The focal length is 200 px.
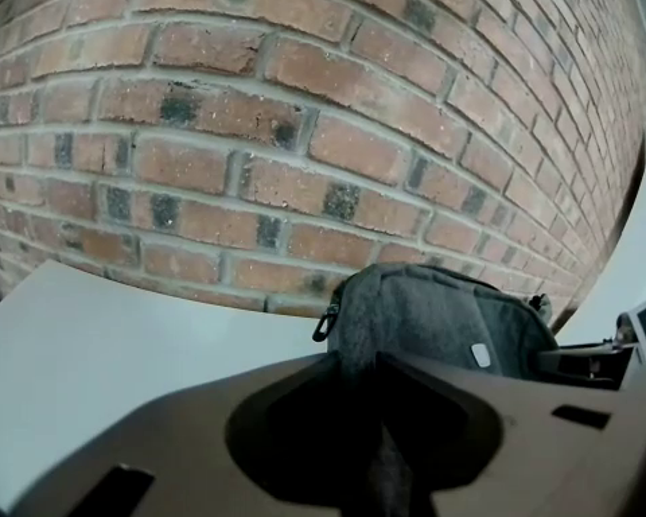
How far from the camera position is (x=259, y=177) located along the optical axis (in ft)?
0.659

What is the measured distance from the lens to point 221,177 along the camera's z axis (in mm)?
195

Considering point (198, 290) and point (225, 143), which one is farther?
point (198, 290)

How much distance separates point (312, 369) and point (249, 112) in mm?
215

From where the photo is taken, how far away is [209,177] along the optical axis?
7.63 inches

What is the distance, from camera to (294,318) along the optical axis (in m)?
0.292

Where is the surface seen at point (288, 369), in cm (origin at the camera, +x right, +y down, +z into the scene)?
(-1.5, 4.6, 8.0)

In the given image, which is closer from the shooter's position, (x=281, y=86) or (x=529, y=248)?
(x=281, y=86)

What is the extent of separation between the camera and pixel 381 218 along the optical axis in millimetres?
241

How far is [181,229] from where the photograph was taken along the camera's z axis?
0.712 feet

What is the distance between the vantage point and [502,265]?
32.6cm

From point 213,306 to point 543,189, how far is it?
601 millimetres

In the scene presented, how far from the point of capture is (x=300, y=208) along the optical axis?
223 mm

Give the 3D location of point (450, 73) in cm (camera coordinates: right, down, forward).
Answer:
(13.6, -21.4, 15.2)

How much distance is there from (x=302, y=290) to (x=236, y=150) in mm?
188

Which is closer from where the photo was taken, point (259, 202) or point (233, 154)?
point (233, 154)

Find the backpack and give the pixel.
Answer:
(444, 326)

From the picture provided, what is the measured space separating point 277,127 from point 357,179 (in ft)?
0.324
